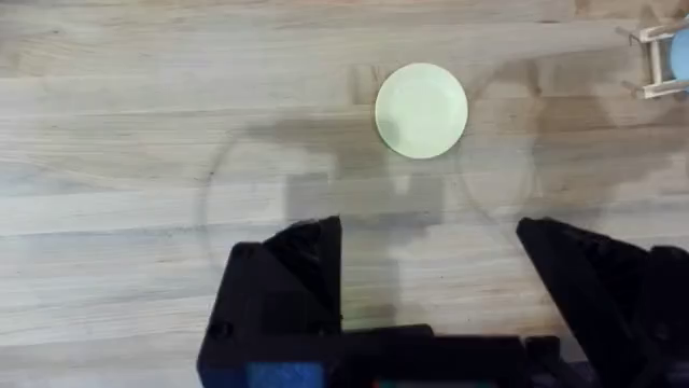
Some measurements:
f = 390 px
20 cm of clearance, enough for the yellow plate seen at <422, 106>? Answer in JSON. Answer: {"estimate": true}
